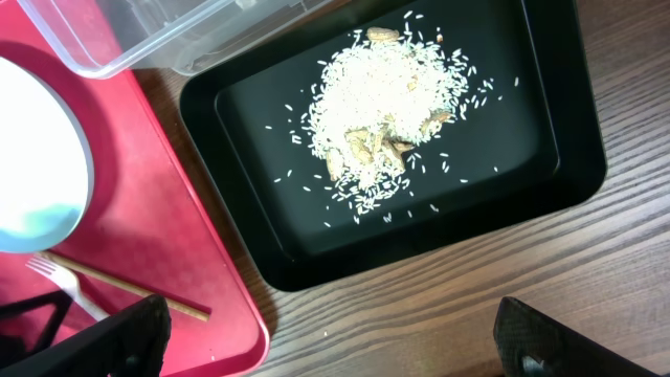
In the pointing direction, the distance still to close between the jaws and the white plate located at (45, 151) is twenty-two centimetres.
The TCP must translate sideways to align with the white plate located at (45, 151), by twenty-six centimetres left.
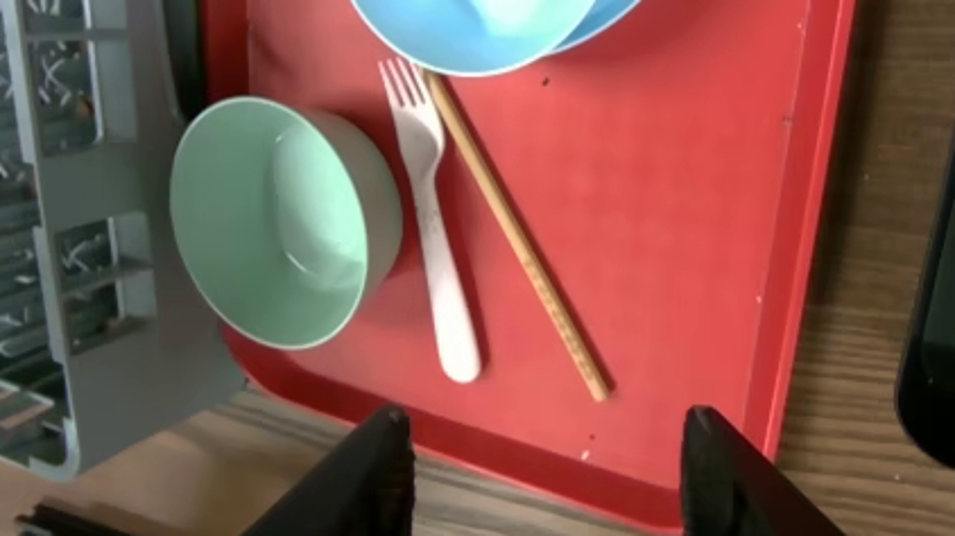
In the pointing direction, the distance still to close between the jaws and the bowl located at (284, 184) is twenty-seven centimetres.
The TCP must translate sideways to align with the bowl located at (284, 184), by fourteen centimetres left.
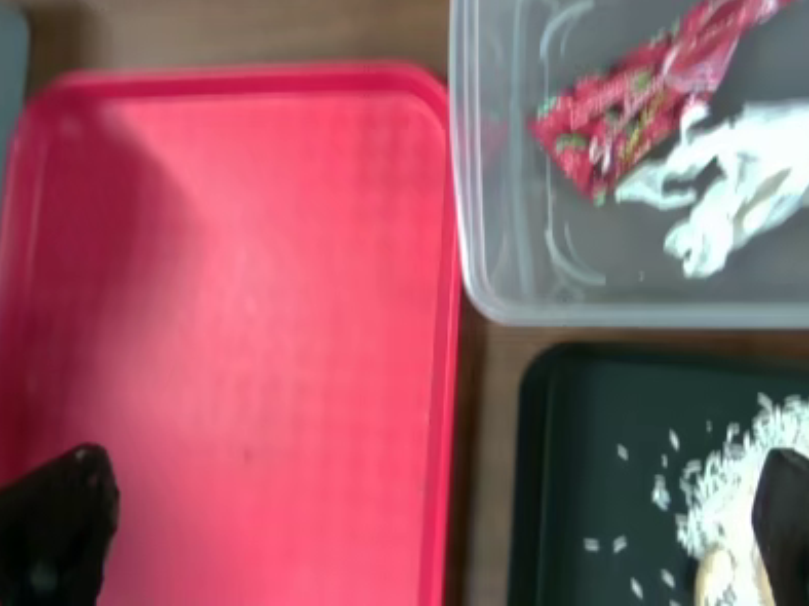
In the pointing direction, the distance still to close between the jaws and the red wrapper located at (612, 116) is twenty-four centimetres.
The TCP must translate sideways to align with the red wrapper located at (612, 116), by eight centimetres right.
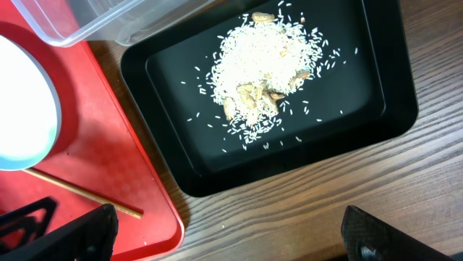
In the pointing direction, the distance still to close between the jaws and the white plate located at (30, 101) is twenty-two centimetres.
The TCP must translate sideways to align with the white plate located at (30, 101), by twenty-six centimetres left.
